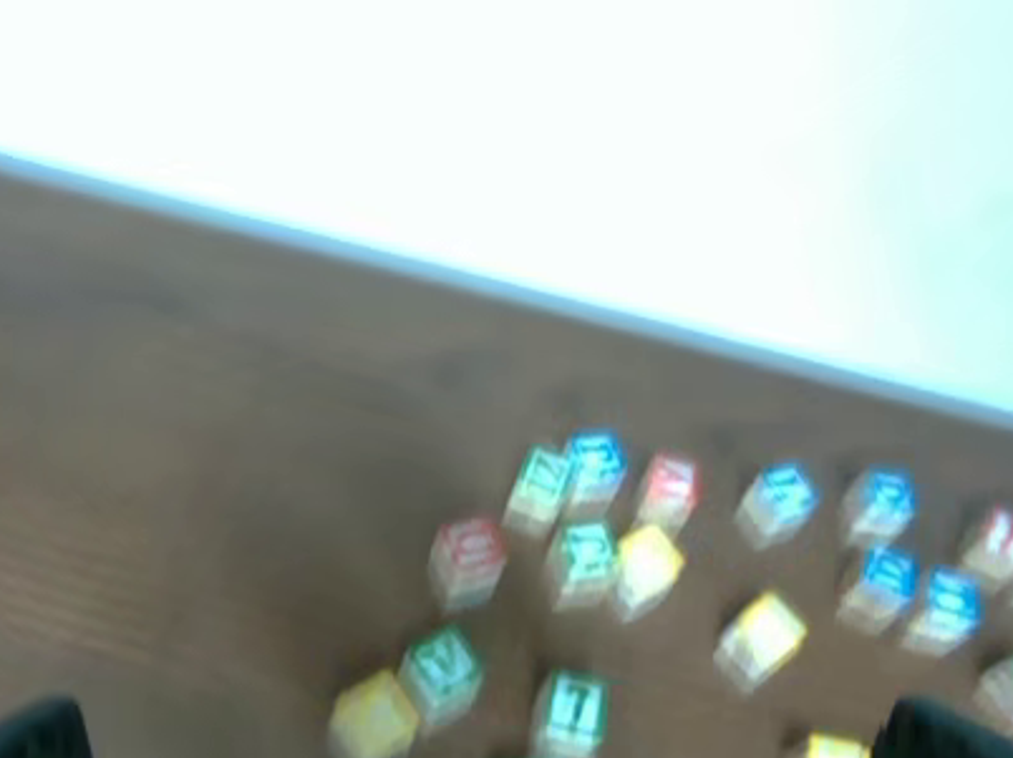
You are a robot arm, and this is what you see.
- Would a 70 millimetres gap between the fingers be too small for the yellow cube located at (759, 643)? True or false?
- False.
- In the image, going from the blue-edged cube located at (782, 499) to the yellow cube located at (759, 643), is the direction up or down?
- Down.
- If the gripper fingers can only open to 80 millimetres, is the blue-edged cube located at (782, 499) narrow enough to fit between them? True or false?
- True.
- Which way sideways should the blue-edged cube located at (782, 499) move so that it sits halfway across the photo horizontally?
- Left.
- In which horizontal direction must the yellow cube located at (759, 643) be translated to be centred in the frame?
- Left.
